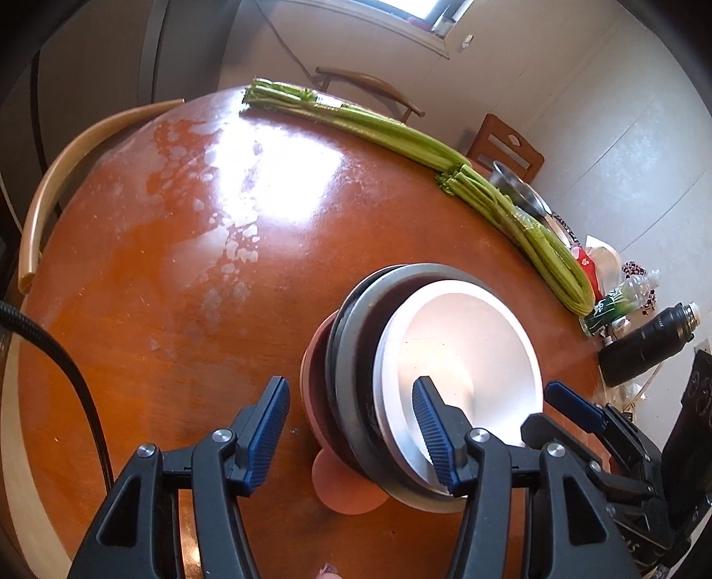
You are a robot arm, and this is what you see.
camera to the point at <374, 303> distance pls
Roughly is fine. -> 13 cm
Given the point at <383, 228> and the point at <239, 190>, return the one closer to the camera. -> the point at <239, 190>
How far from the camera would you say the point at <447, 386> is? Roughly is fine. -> 15 cm
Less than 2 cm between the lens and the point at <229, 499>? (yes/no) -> no
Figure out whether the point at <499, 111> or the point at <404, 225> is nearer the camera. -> the point at <404, 225>
